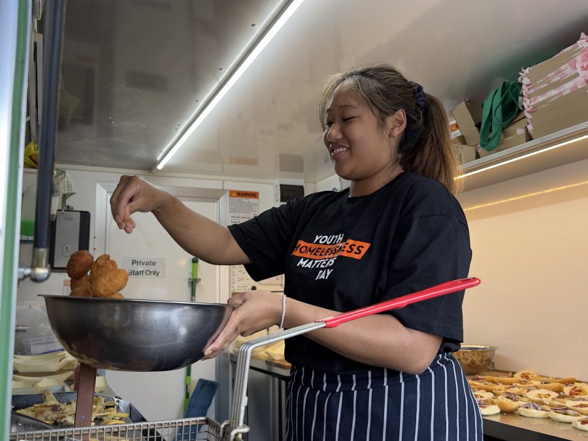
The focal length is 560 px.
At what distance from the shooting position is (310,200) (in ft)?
5.17

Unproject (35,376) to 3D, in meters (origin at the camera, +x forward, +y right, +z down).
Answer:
(2.70, -1.27, 0.77)

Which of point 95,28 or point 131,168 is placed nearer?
point 95,28

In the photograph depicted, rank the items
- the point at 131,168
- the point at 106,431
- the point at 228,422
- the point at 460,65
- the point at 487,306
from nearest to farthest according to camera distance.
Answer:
the point at 228,422, the point at 106,431, the point at 460,65, the point at 487,306, the point at 131,168

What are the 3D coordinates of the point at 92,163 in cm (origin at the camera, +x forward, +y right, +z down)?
(417, -153, -43)

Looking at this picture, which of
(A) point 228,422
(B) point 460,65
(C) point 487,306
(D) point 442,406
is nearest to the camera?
(A) point 228,422

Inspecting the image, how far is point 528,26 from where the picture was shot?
7.26 feet

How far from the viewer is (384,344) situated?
1.03m

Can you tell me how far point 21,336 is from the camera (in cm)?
356

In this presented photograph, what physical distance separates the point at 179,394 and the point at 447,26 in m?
3.26

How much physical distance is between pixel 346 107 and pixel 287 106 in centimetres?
169

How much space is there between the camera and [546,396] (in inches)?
83.4

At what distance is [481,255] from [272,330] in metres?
1.96

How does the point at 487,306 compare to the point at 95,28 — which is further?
the point at 487,306

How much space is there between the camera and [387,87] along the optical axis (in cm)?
141

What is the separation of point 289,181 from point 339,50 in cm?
243

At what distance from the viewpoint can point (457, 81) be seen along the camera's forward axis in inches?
108

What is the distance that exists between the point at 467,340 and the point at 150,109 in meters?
2.20

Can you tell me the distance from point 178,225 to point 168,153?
8.59 feet

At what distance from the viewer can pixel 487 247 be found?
123 inches

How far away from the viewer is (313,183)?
16.1 ft

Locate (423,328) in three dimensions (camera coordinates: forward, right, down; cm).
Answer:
(105, 24, 20)
